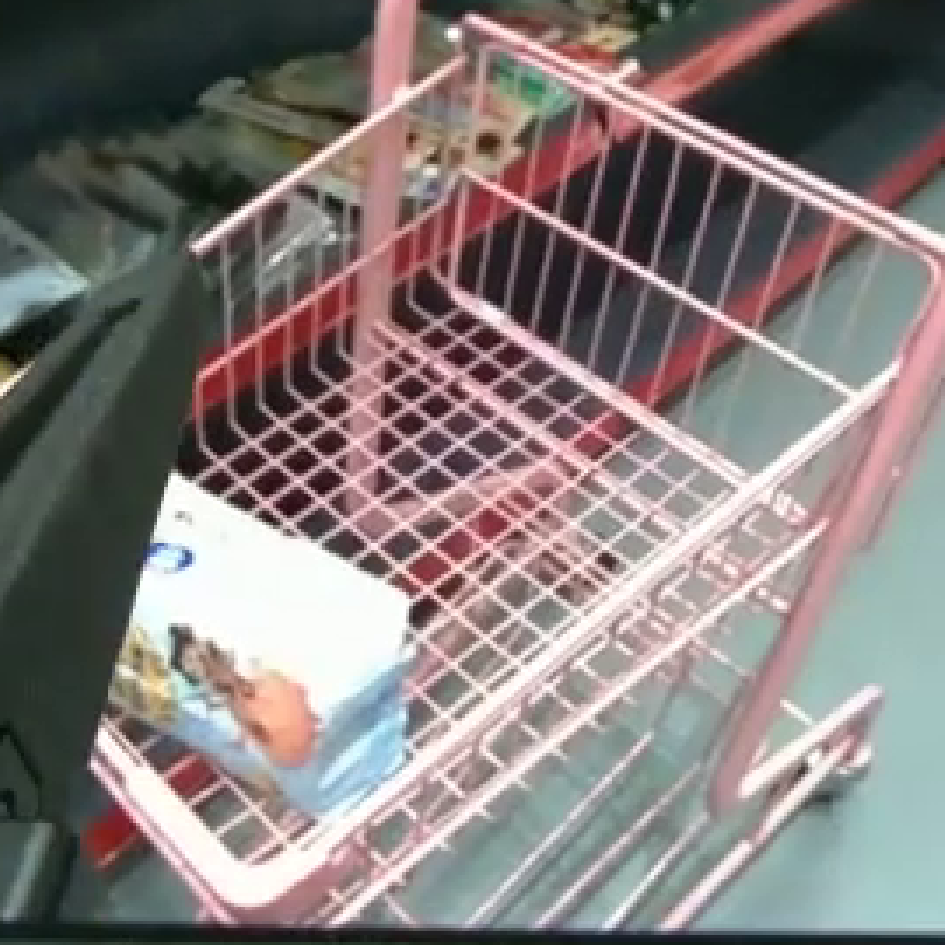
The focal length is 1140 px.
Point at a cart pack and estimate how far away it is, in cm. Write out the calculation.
Position in the image: (260, 649)
Edge pixels: (216, 761), (321, 551)
Size in pixels = sqrt((321 - 216)**2 + (761 - 551)**2) = 235 px
Real size ~ 11.4 cm
Distance = focal length * real size / size in pixels = 1140 * 11.4 / 235 = 55.3 cm
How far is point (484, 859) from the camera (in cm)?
113.2
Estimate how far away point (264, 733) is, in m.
0.516
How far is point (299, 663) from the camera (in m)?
0.510
